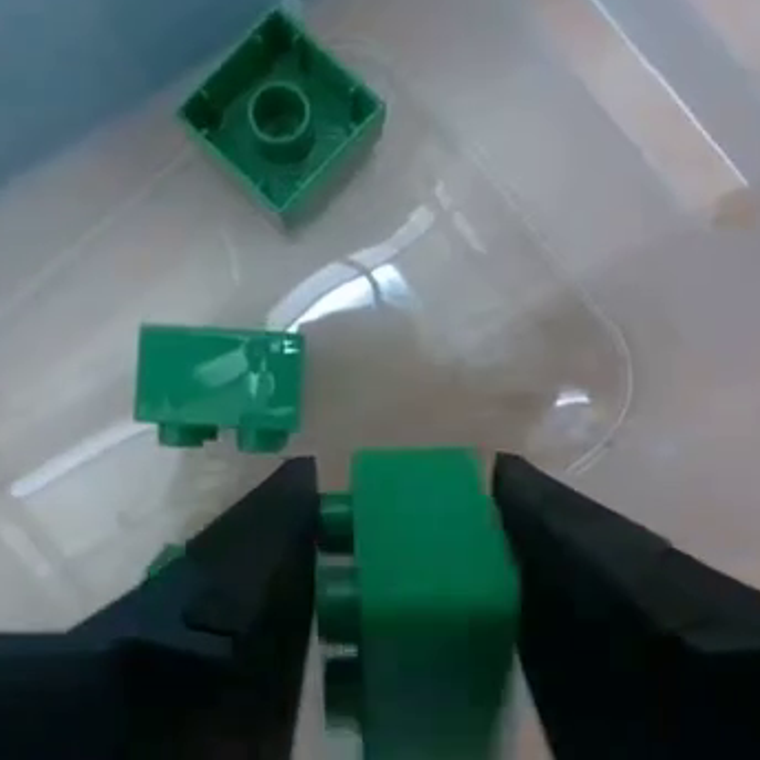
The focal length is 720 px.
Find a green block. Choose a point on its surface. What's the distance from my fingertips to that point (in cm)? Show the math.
Where the fingertips would meet: pixel (399, 495), depth: about 11.0 cm
Green block: pixel (286, 115), depth: about 16.0 cm
Ahead = object depth - fingertip depth = 16.0 - 11.0 = 5.0 cm
Right of the fingertips: about -2.1 cm
Down from the fingertips: about -7.6 cm
Distance = sqrt(ahead^2 + right^2 + down^2) = sqrt(5.0^2 + (-2.1)^2 + (-7.6)^2) = 9.3 cm
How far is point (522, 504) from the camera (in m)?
0.089
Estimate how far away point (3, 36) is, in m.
0.146
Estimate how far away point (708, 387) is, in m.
0.179
